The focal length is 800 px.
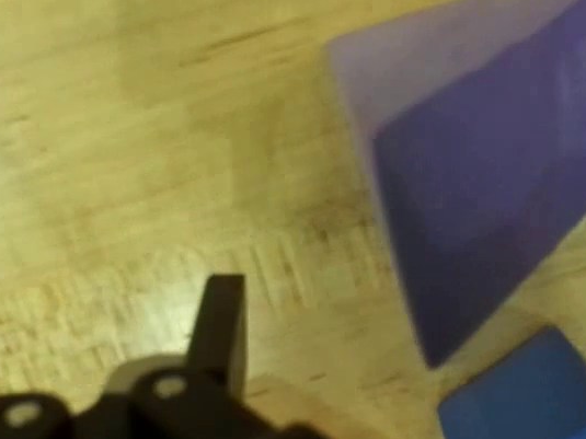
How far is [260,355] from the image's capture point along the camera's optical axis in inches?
7.79

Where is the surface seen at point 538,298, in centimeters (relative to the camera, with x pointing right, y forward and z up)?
(6.0, 19.4, -1.9)

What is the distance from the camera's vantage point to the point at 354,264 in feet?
0.621

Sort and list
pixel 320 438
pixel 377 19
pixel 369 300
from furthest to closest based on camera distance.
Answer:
1. pixel 369 300
2. pixel 377 19
3. pixel 320 438

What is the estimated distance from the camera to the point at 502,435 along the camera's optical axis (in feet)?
0.585

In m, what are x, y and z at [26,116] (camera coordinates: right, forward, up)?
(-0.057, 0.175, 0.022)

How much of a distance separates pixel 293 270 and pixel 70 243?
0.051 meters

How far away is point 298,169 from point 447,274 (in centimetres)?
6.8

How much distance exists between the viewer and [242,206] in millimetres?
183

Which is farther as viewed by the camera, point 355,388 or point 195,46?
point 355,388

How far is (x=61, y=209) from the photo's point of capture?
7.20 inches

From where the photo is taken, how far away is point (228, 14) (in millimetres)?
167

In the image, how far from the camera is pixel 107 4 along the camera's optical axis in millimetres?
166

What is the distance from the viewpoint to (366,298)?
0.193 m

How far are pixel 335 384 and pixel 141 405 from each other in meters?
0.098

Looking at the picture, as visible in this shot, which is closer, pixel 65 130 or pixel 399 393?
pixel 65 130

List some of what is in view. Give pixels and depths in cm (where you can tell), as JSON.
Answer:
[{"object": "purple triangle", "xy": [517, 141]}, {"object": "blue block", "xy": [544, 414], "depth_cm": 17.6}]
